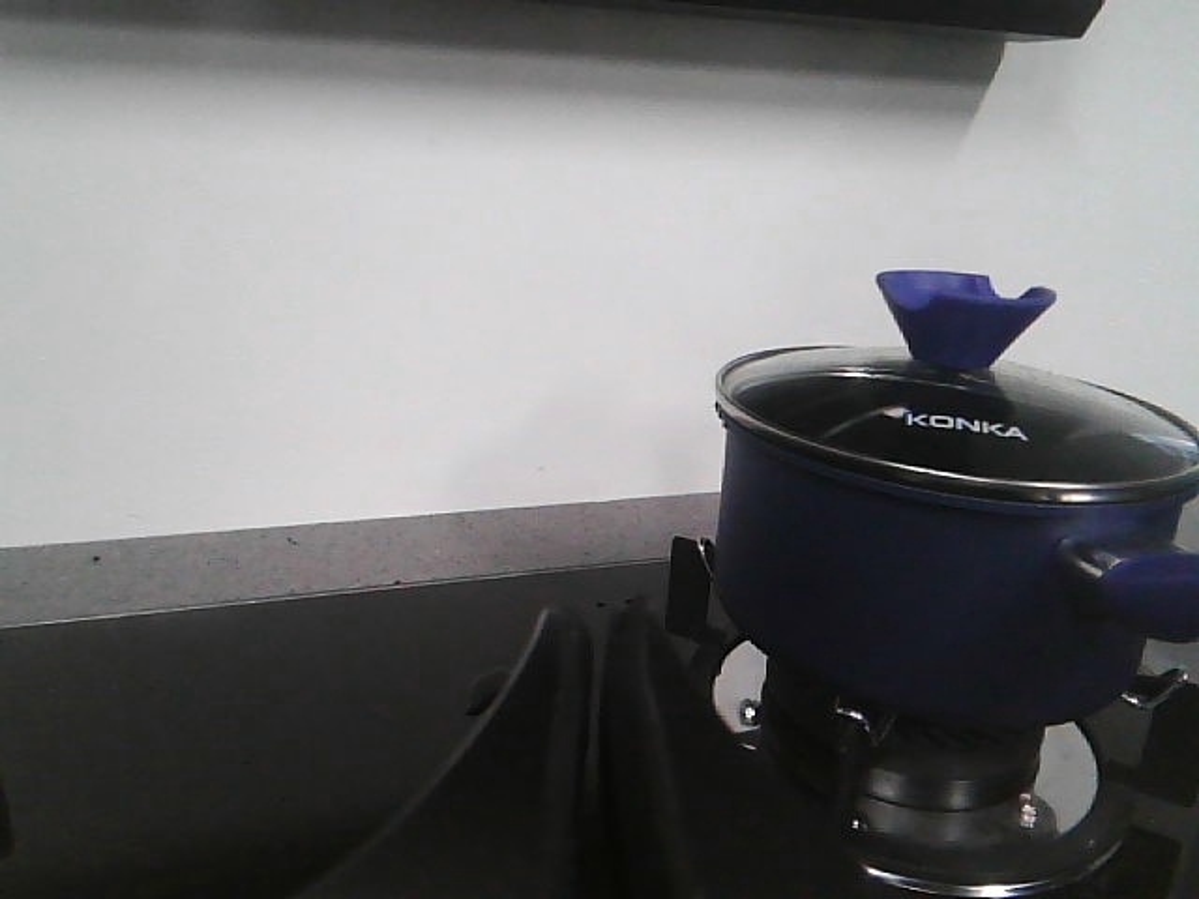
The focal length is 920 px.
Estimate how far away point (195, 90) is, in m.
0.467
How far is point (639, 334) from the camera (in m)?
0.583
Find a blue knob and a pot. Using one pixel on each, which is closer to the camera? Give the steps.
Blue knob: pixel (956, 323), depth ≈ 31.4 cm
Pot: pixel (947, 529), depth ≈ 27.5 cm
Depths: 27.5 < 31.4
Answer: pot
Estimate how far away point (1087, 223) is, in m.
0.653
